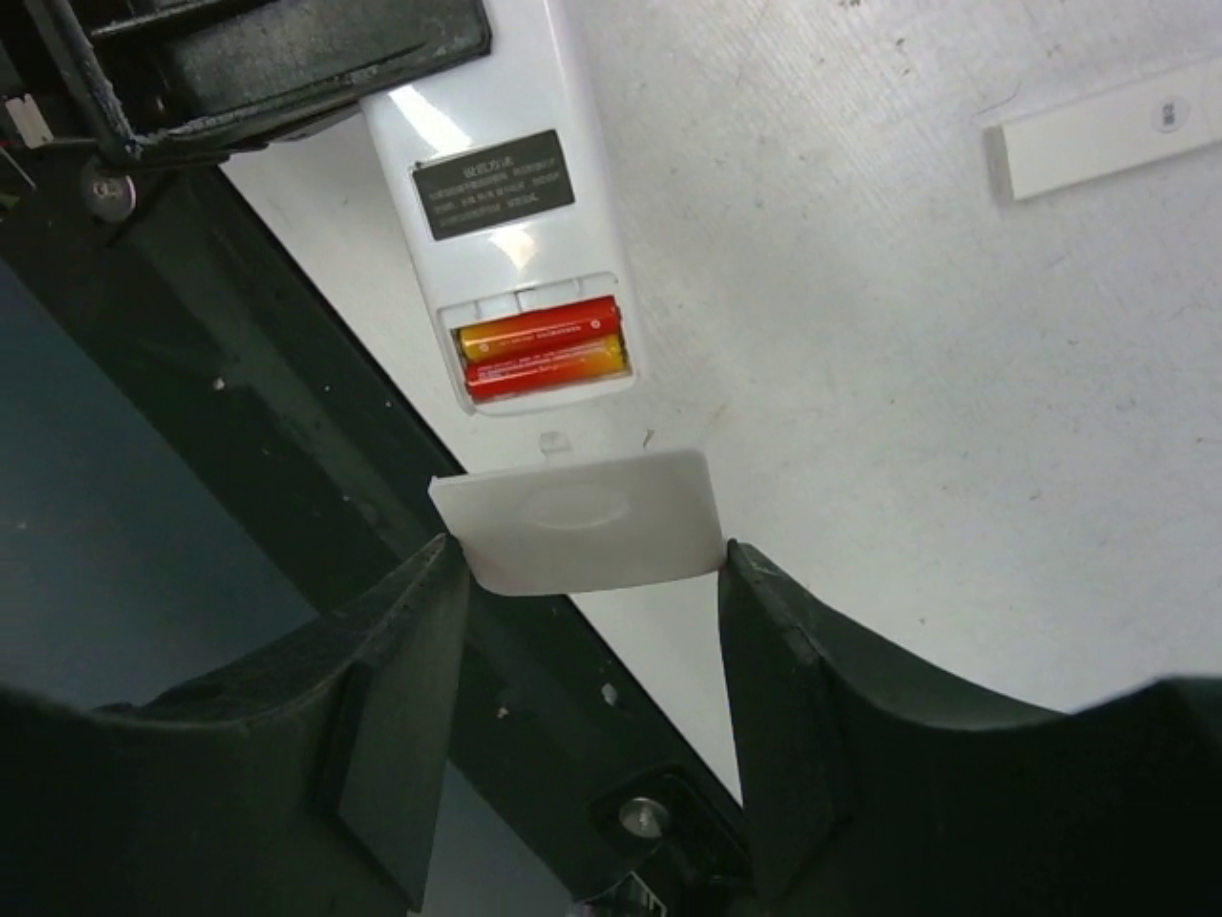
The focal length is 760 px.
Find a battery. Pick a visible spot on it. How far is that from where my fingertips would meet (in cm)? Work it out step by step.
Where the fingertips would meet: at (592, 550), depth ≈ 14.9 cm
Battery: at (596, 358), depth ≈ 19.9 cm
Forward = object depth − fingertip depth = 19.9 − 14.9 = 5.0 cm
Right of the fingertips ≈ 0.0 cm
Down from the fingertips ≈ -4.5 cm
Total distance = √(forward² + right² + down²) = √(5.0² + 0.0² + (-4.5)²) = 6.7 cm
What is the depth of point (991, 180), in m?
0.303
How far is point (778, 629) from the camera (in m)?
0.097
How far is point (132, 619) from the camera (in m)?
0.482
